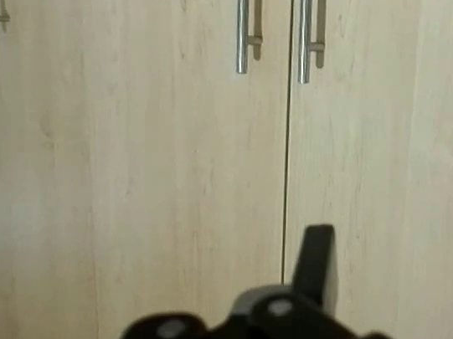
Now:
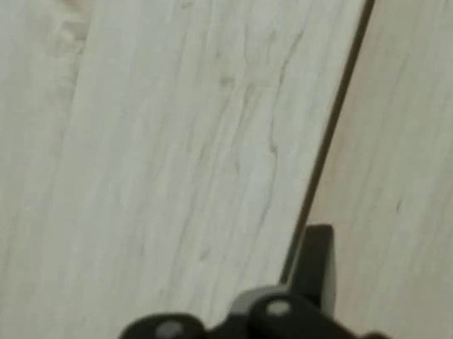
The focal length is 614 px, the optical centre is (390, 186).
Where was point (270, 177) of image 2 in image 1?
out of view
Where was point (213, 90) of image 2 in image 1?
out of view
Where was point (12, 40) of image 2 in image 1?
[445, 196]
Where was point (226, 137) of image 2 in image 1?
out of view
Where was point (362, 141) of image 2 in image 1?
out of view
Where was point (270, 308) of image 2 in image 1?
on the gripper
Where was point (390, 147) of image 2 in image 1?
out of view
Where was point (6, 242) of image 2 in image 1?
out of view
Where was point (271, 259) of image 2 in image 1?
out of view
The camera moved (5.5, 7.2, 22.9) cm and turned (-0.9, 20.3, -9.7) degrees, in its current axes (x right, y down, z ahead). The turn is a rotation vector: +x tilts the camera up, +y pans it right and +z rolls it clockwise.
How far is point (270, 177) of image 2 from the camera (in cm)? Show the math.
In image 1: out of view, so can't triangulate
Depth by eye ≈ 30.6 cm
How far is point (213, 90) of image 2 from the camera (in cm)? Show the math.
In image 1: out of view, so can't triangulate
Depth by eye ≈ 30.9 cm
